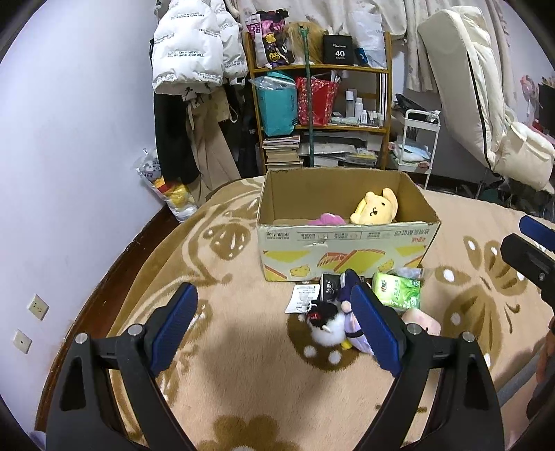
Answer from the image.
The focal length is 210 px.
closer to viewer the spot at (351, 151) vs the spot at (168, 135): the spot at (168, 135)
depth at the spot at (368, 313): 0.086 meters
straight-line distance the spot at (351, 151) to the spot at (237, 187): 0.762 meters
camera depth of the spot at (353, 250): 0.257 meters
